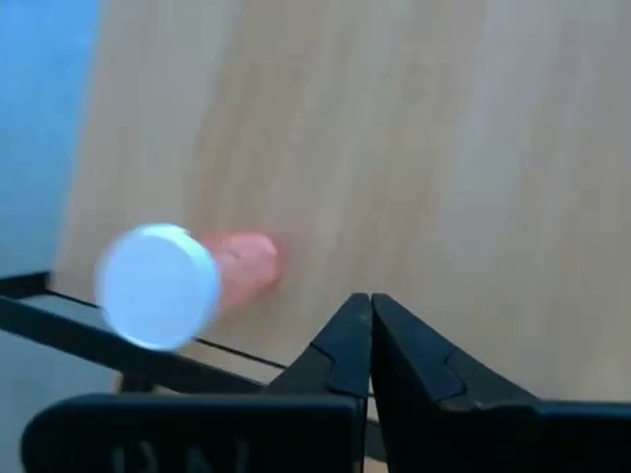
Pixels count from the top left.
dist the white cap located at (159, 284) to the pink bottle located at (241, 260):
40 millimeters
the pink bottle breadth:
25 millimeters
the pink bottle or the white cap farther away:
The pink bottle
